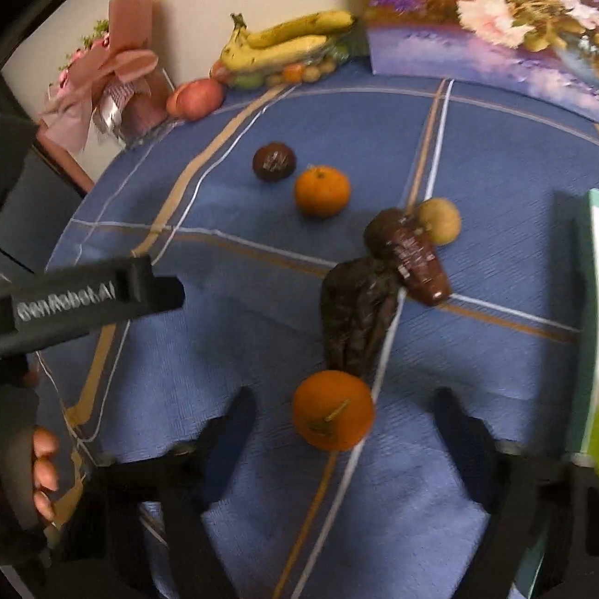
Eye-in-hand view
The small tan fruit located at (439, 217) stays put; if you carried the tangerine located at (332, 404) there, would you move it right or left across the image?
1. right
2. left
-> 1
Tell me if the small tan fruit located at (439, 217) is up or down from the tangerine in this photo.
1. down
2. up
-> 2
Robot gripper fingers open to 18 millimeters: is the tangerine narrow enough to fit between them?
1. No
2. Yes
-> 1
